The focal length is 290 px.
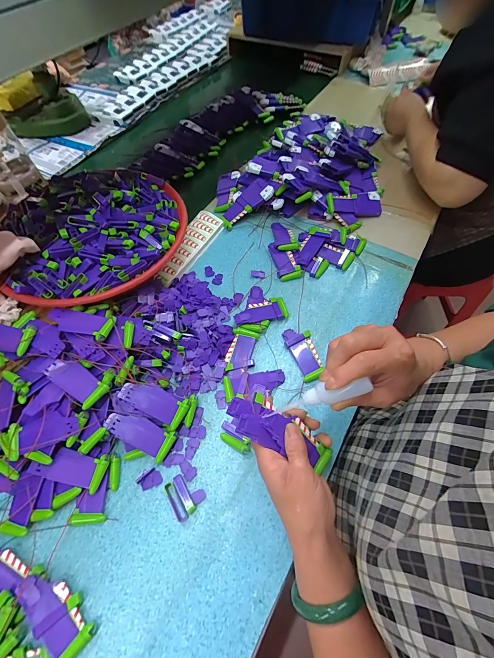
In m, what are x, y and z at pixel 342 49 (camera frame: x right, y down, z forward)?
(0.304, -0.890, 0.932)

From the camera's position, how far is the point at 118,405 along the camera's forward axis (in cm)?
39.1

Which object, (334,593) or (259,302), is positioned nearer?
(334,593)

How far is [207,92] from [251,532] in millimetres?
1300

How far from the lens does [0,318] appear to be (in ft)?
1.340

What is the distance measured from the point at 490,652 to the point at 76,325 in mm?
475

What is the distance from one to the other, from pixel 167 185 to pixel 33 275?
0.269 meters

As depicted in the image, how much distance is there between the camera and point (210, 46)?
105.5 centimetres

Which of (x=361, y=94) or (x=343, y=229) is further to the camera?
(x=361, y=94)

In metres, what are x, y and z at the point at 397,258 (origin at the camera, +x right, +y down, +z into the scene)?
(0.288, -0.136, 0.560)

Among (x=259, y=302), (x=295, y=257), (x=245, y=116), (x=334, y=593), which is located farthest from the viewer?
(x=245, y=116)

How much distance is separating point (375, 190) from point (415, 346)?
433mm

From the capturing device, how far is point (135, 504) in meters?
0.363

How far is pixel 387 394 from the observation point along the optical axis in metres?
0.281

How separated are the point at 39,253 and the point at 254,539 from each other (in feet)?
1.628

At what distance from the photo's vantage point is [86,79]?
1040mm

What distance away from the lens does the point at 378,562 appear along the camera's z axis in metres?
0.227

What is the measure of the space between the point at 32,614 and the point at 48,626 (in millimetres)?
22

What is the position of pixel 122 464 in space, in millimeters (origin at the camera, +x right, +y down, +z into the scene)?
(-164, 178, 385)

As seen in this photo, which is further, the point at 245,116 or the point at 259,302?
the point at 245,116

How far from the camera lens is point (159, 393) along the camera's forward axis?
1.288 feet

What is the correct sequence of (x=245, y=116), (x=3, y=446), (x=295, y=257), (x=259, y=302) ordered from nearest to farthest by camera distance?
(x=3, y=446) < (x=259, y=302) < (x=295, y=257) < (x=245, y=116)

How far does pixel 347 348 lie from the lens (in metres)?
0.263
